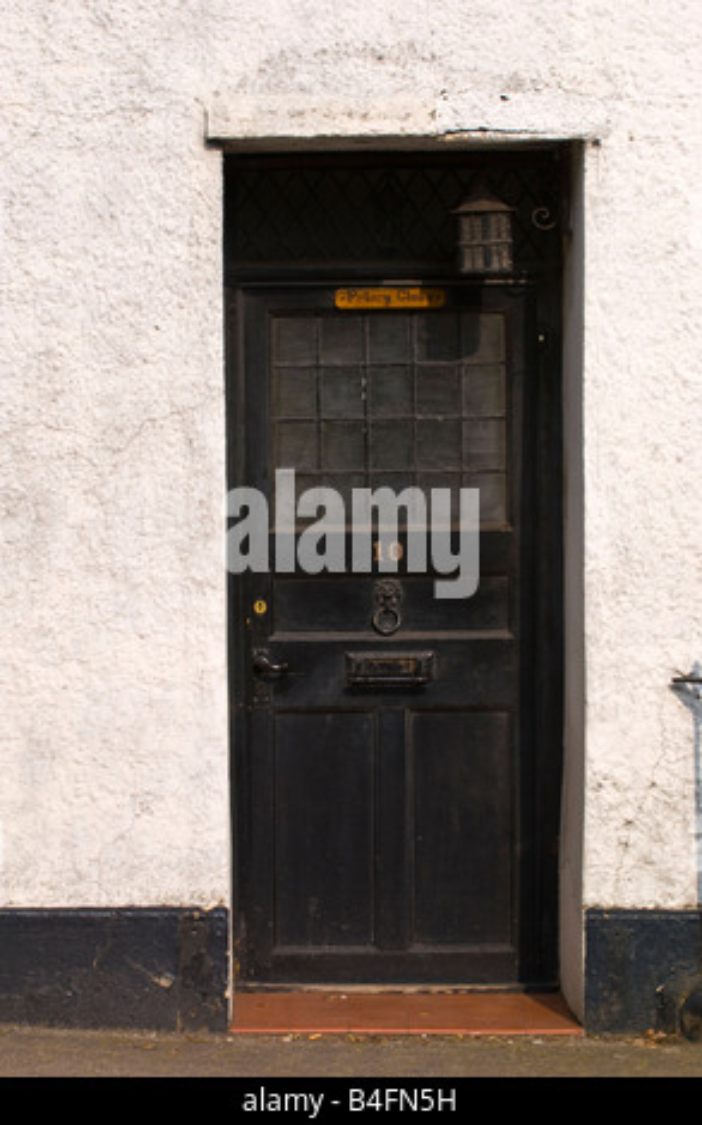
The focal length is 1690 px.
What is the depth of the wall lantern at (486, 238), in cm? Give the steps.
Edges: (483, 190), (483, 276)
True size ≈ 29.2 cm
Size in pixels = 276 − 190 = 86 px
Depth = focal length × true size ÷ size in pixels = 1690 × 29.2 ÷ 86 = 573.8 cm
